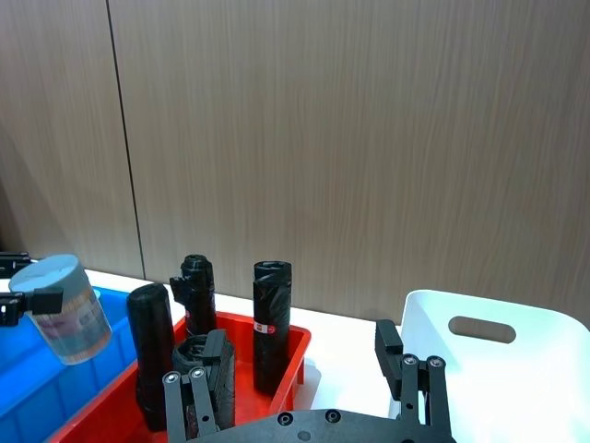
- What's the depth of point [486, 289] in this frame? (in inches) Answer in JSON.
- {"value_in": 21.5}
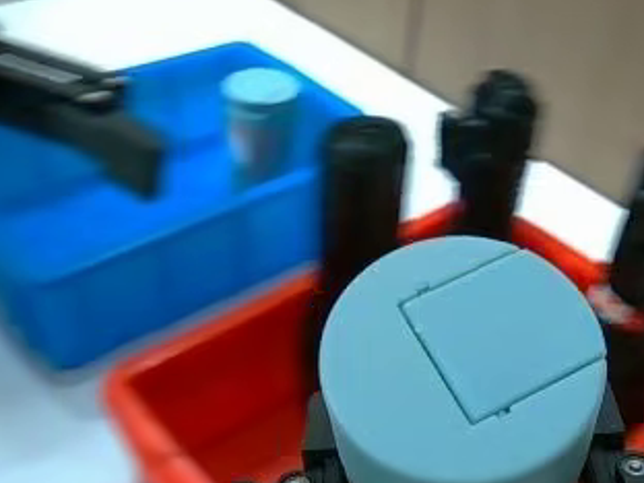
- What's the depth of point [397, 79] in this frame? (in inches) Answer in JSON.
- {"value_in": 29.0}
